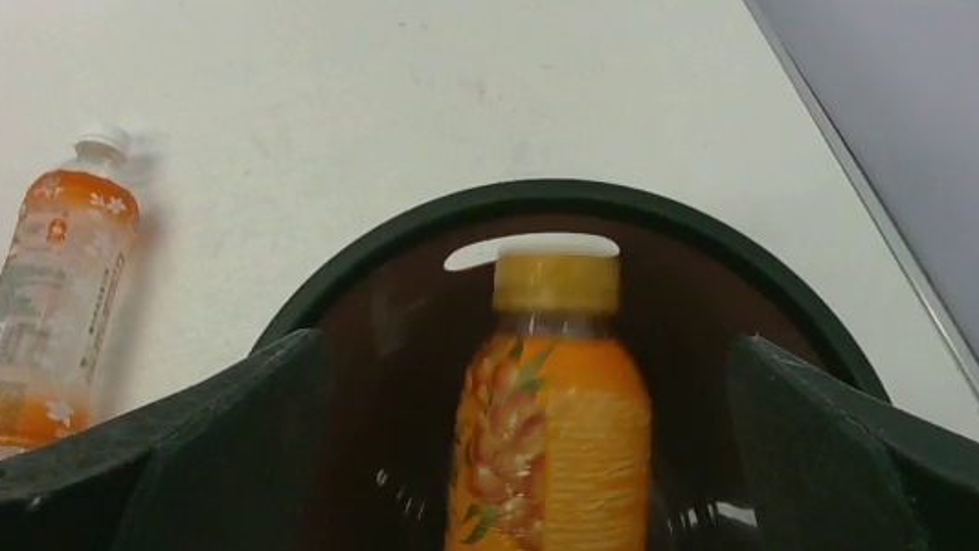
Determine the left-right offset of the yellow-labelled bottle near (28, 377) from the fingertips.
left: 0.274 meters
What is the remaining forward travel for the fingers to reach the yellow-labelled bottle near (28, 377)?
0.119 meters
